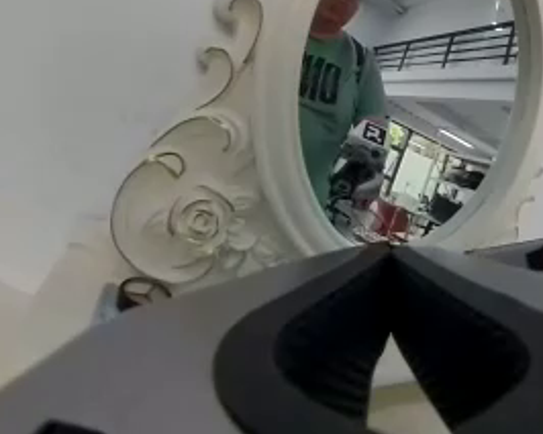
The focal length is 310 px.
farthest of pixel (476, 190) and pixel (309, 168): pixel (476, 190)
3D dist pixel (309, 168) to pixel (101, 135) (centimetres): 23.4
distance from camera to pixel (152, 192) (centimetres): 31.9
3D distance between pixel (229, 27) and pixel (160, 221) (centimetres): 20.8
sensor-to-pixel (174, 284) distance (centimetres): 35.7
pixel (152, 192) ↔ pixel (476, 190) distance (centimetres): 51.0
